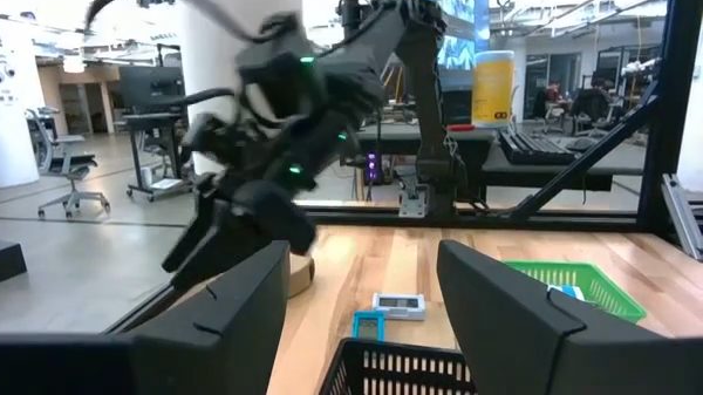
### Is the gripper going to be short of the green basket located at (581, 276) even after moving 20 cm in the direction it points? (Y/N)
Y

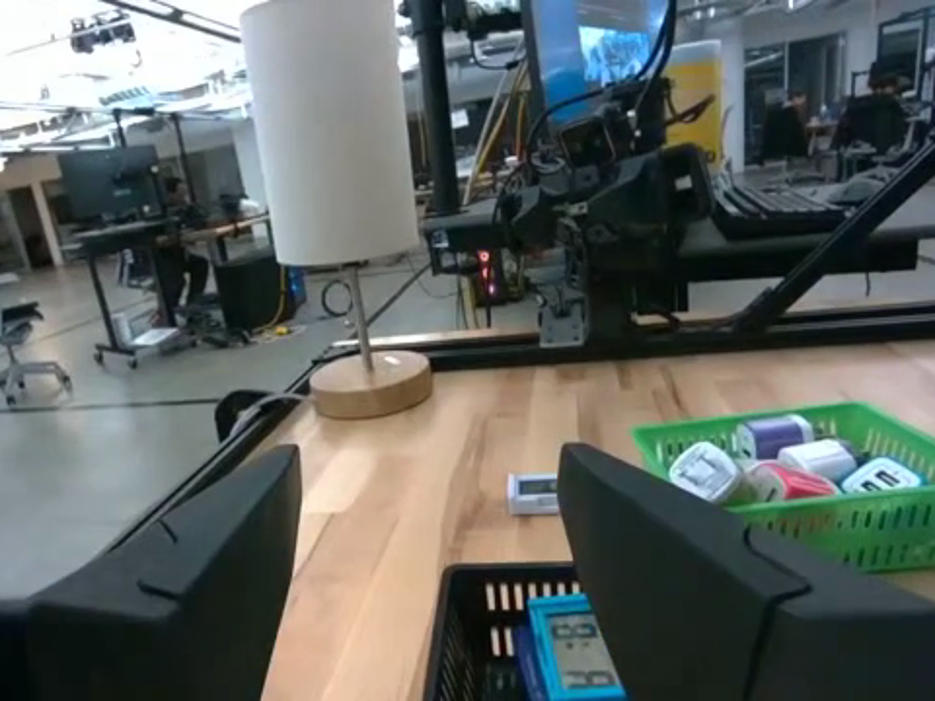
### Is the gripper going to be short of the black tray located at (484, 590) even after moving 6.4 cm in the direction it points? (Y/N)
Y

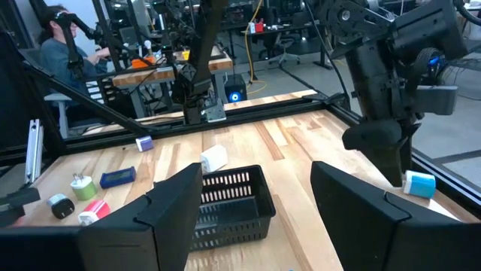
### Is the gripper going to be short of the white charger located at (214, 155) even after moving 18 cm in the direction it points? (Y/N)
Y

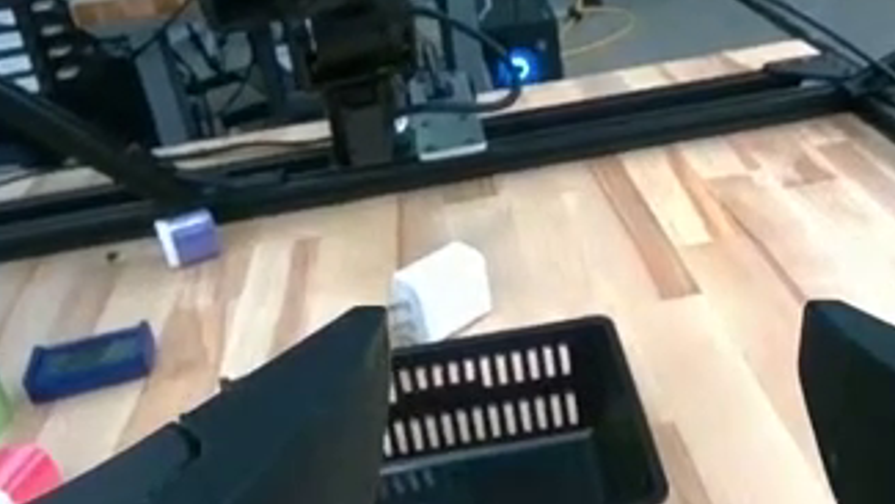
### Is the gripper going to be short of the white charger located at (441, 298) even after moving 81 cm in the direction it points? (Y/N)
N

